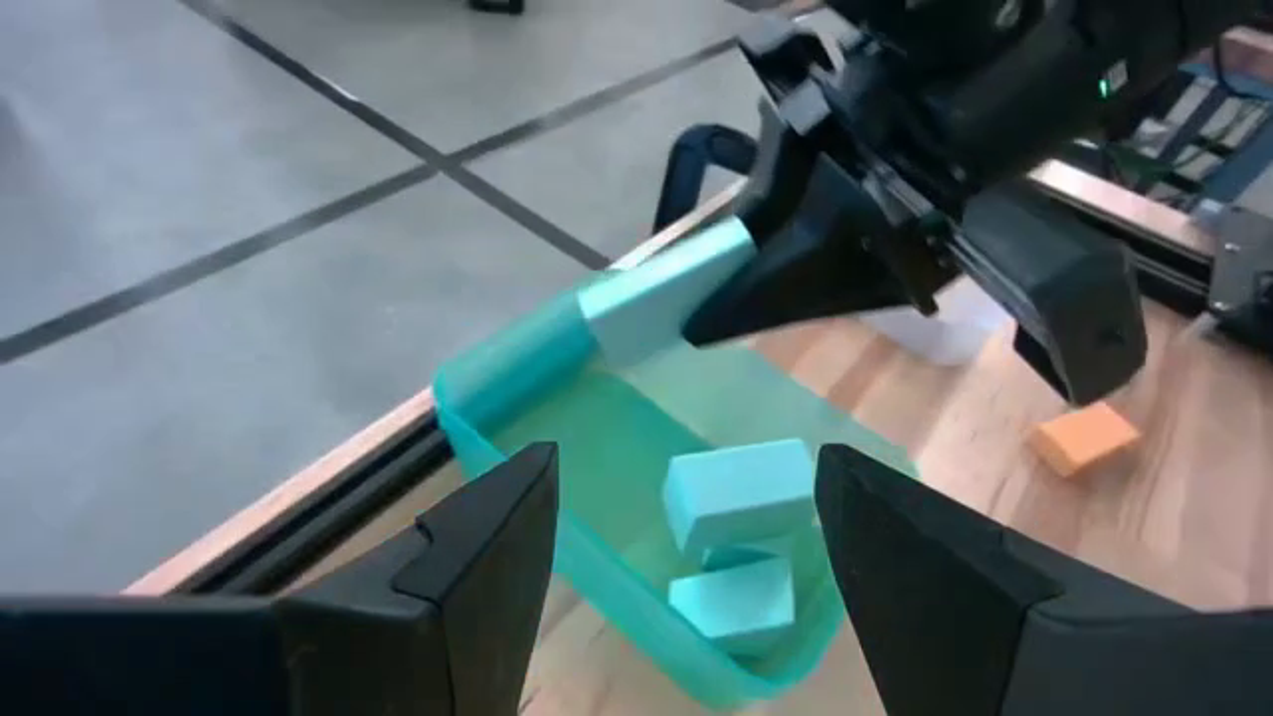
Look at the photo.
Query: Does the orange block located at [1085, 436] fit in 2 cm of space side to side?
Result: No
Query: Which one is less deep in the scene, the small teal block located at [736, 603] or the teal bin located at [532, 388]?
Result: Should be the small teal block.
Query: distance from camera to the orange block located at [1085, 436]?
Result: Maybe 37.0 cm.
